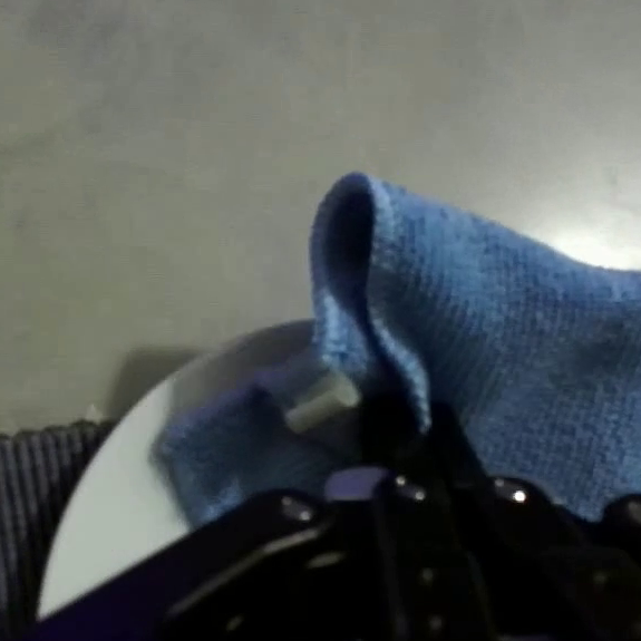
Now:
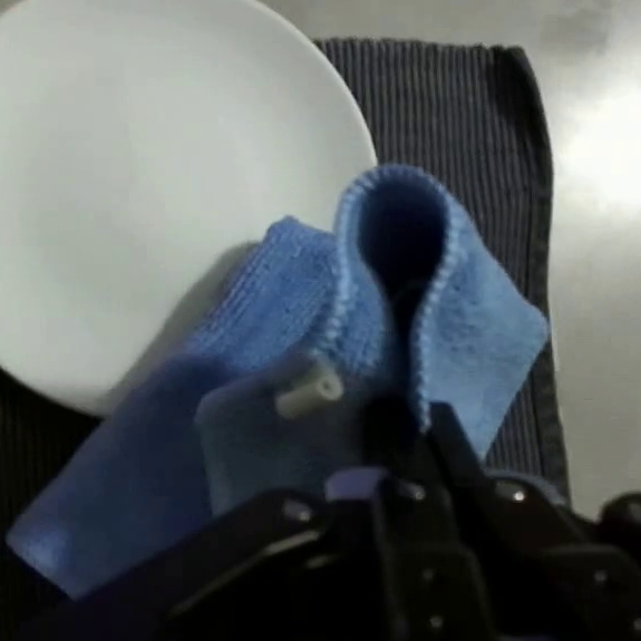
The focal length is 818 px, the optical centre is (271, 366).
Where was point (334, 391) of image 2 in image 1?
moved
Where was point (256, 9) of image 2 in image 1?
hidden
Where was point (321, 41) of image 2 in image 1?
hidden
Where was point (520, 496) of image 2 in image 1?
on the gripper
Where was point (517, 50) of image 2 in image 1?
out of view
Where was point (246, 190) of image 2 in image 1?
hidden
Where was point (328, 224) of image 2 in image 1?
hidden
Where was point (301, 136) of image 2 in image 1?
hidden
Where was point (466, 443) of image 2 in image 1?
on the gripper
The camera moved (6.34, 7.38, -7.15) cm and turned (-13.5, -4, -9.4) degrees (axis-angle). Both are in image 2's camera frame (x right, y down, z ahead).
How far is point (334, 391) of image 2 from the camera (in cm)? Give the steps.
Match in image 1: it moved, so can't triangulate
Depth ≈ 15.7 cm
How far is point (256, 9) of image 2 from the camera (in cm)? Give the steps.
Match in image 1: hidden, so can't triangulate
Depth ≈ 25.9 cm
